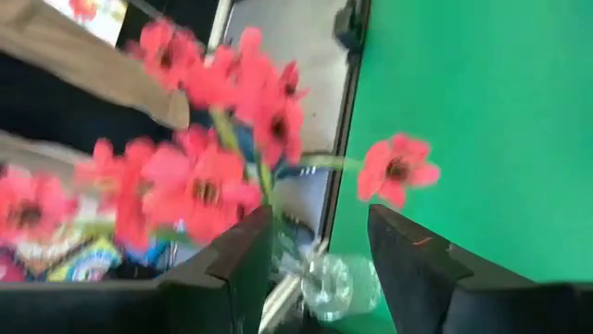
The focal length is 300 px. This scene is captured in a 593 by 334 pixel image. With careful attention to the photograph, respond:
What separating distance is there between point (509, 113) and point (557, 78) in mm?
54

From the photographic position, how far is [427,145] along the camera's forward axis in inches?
14.56

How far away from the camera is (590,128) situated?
0.284m

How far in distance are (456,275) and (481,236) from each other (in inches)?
11.89

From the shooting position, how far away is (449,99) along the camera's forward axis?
14.55 inches

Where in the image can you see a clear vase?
(338,283)

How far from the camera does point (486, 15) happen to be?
14.64 inches

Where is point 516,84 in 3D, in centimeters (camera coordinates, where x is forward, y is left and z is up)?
(33.1, -24.6, 9.1)

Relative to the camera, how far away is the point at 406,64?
0.420m

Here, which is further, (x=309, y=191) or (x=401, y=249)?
(x=309, y=191)

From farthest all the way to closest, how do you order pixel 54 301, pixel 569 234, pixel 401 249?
1. pixel 569 234
2. pixel 401 249
3. pixel 54 301

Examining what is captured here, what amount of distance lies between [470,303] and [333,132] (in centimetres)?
41.8

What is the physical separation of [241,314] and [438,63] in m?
0.418

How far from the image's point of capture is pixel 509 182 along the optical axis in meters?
0.310

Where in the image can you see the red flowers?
[204, 158]

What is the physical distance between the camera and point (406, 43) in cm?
42.9

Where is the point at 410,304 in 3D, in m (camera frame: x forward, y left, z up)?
(0.082, -0.031, -0.038)

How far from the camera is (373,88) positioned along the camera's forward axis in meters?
0.440

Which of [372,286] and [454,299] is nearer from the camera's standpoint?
[454,299]
